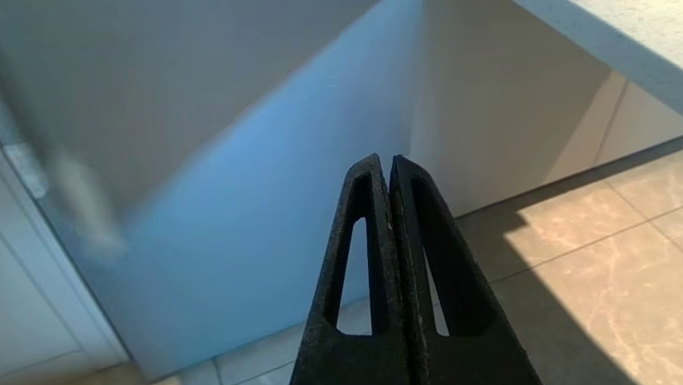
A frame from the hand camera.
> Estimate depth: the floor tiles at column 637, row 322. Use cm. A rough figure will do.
125 centimeters
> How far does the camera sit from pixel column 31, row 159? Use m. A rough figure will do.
0.73 meters
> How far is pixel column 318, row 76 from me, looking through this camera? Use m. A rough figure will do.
0.83 meters
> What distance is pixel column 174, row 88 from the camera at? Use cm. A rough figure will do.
74 centimeters
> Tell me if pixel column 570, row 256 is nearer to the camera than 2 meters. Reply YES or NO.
YES
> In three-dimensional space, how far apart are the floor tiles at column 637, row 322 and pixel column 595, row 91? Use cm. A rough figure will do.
54 centimeters
